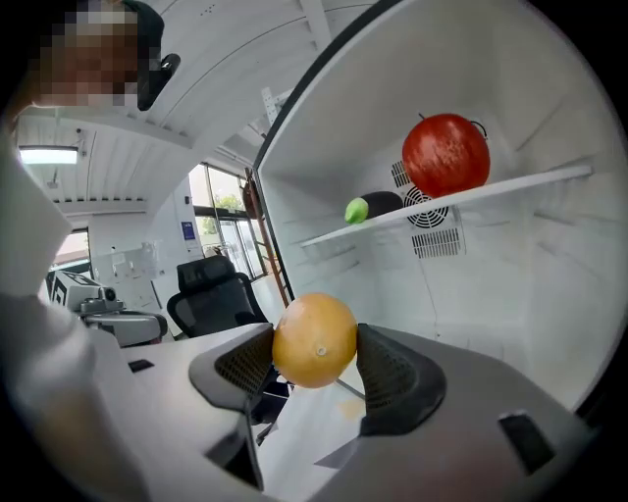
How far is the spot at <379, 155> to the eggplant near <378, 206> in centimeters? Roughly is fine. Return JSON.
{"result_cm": 16}

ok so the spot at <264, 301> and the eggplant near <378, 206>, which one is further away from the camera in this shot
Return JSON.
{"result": "spot at <264, 301>"}

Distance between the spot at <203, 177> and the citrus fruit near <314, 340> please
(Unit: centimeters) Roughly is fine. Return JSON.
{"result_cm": 528}

